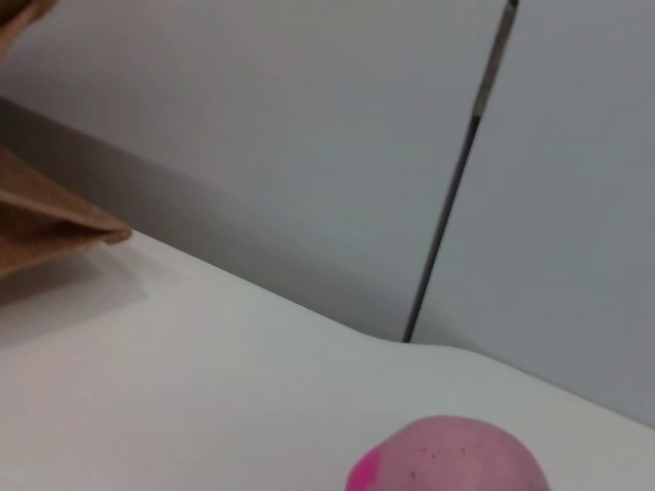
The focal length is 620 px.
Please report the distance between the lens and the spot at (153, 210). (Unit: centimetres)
The depth is 38.9cm.

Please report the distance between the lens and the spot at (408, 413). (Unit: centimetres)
The depth is 26.1cm.

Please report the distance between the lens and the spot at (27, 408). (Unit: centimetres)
The depth is 22.3cm.

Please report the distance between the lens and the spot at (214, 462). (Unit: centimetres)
The depth is 22.0cm.

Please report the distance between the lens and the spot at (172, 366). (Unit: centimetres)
The depth is 25.6cm.

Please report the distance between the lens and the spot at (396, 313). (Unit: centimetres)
The depth is 33.0cm.

